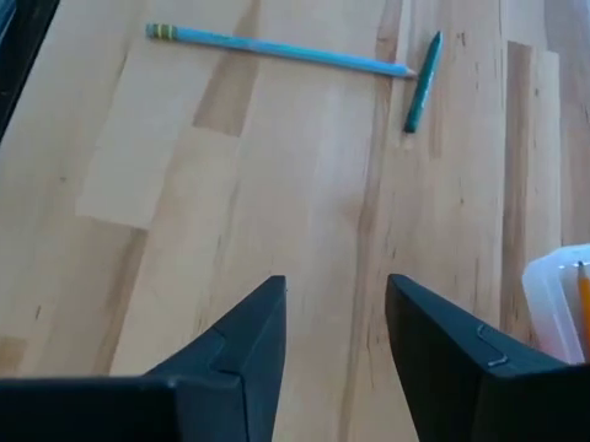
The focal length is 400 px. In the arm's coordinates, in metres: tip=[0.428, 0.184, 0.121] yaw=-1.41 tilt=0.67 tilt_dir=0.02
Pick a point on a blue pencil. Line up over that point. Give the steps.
Blue pencil: pixel (280, 49)
Spot straight below the gripper: (294, 320)
Error right in the picture ≈ -0.011 m
Error up in the picture ≈ 0.176 m
Picture right, in the arm's axes = (cos(yaw), sin(yaw)) = (cos(-1.41), sin(-1.41)) = (0.160, -0.987)
Picture up, in the arm's axes = (-sin(yaw), cos(yaw)) = (0.987, 0.160)
Move = error right * picture right + error up * picture up = -0.011 * (0.160, -0.987) + 0.176 * (0.987, 0.160) = (0.172, 0.039) m
Goal = tip + move = (0.428, 0.184) + (0.172, 0.039) = (0.600, 0.223) m
Length of the move = sqrt(0.172^2 + 0.039^2) = 0.176 m
Lined up before the move (within 0.02 m)? 0.176 >= 0.02, so no
